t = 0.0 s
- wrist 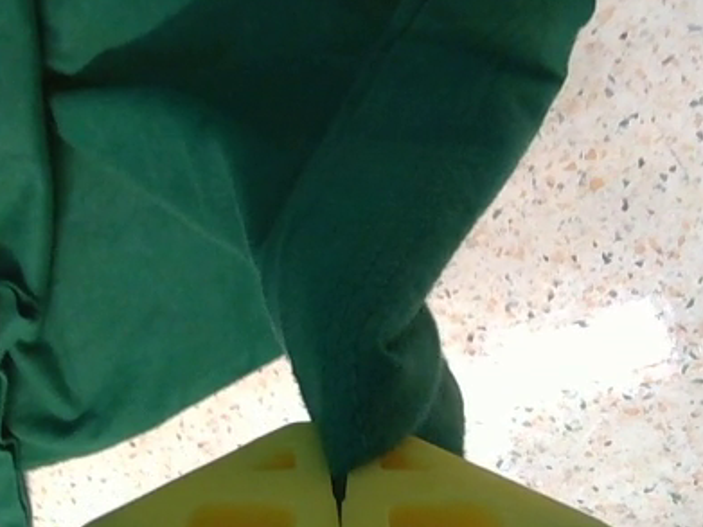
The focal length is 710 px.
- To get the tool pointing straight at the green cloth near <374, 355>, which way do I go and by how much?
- right 0.4 centimetres / up 1.5 centimetres
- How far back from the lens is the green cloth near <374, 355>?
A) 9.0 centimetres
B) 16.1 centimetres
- A) 9.0 centimetres
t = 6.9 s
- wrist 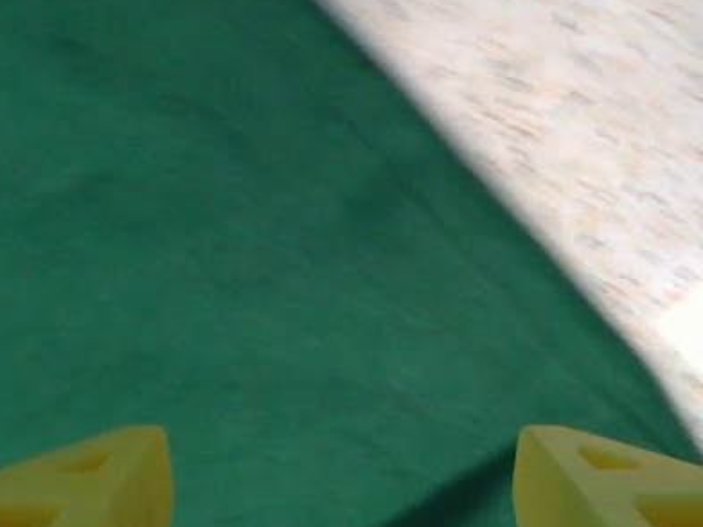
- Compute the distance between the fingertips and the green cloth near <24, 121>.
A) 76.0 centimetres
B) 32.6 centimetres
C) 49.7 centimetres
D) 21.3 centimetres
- D) 21.3 centimetres
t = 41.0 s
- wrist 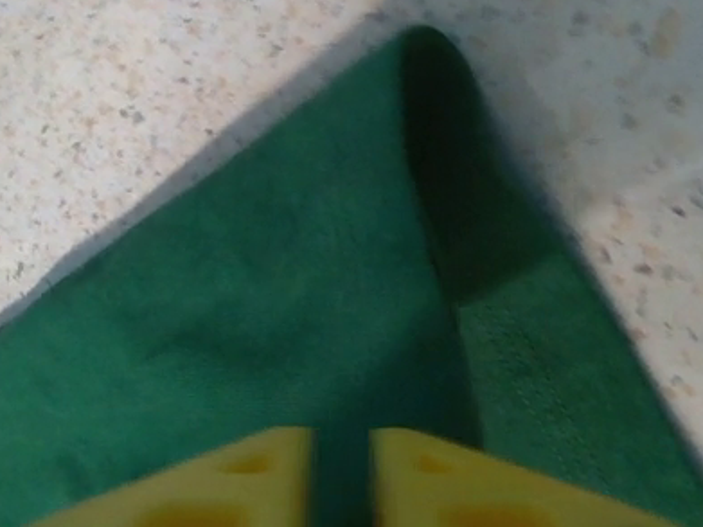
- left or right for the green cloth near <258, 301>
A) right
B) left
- B) left
